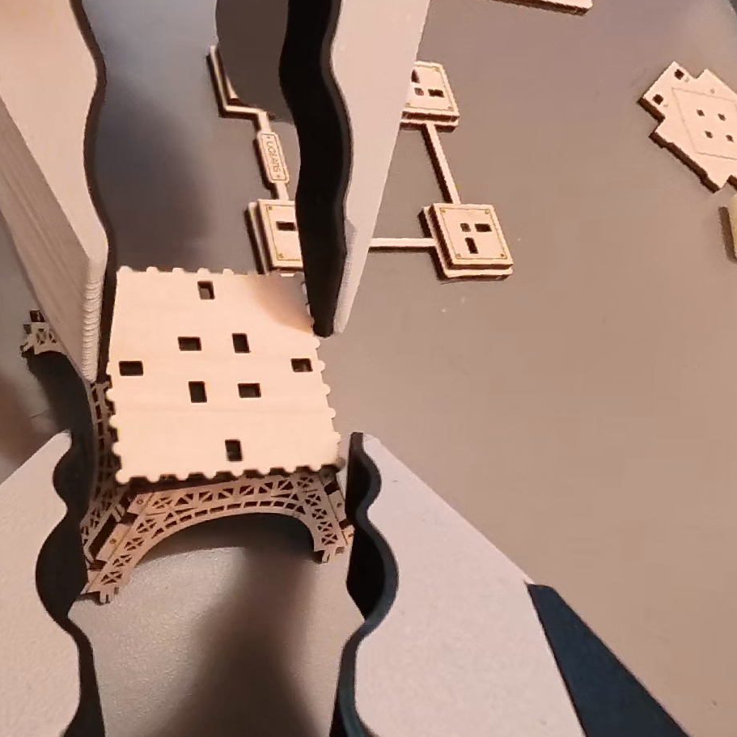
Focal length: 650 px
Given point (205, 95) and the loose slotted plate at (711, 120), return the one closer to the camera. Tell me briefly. Point (205, 95) is closer to the camera.
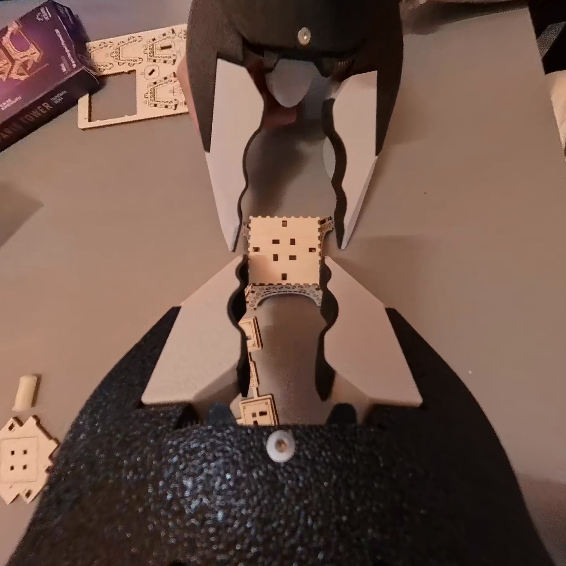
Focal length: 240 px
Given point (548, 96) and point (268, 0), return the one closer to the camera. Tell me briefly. Point (268, 0) is closer to the camera.
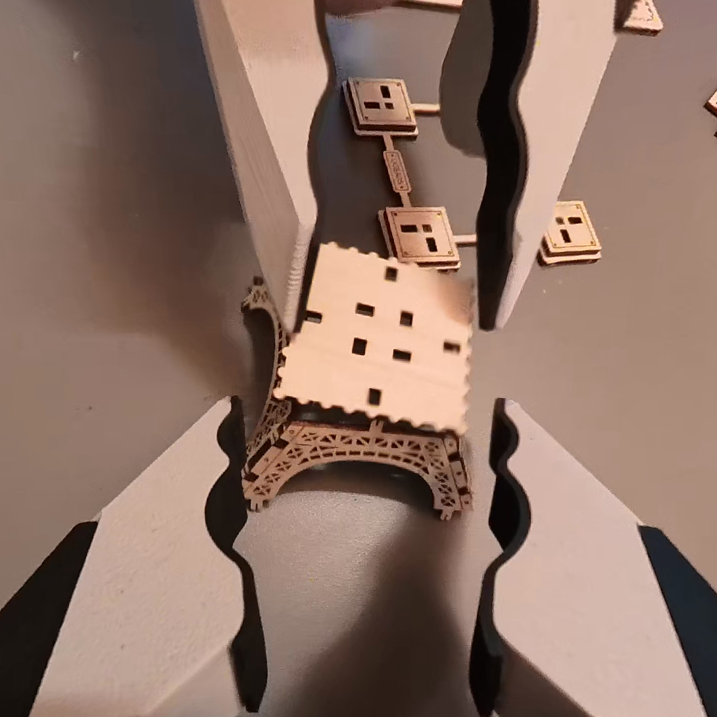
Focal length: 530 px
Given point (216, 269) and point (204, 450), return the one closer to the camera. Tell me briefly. Point (204, 450) is closer to the camera.
